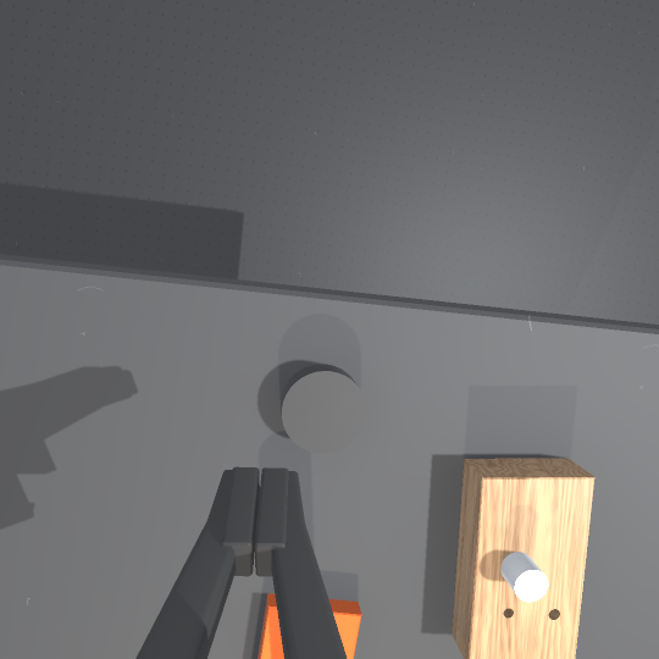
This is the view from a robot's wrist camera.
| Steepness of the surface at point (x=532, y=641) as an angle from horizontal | 0 degrees |
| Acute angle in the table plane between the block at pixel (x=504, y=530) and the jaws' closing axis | 90 degrees |
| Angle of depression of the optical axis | 79 degrees |
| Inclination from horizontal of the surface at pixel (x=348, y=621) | 1 degree |
